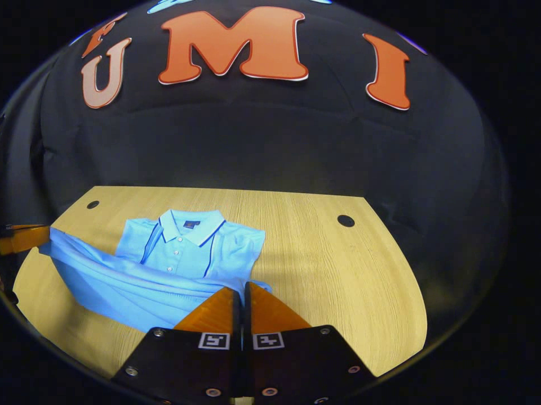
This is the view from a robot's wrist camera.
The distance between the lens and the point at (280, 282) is 29 centimetres.
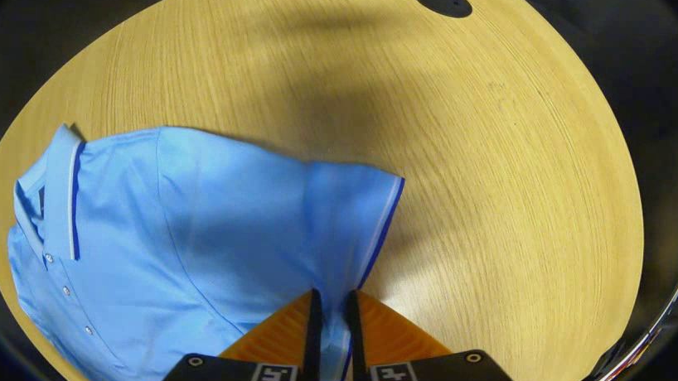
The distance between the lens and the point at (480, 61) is 14 centimetres.
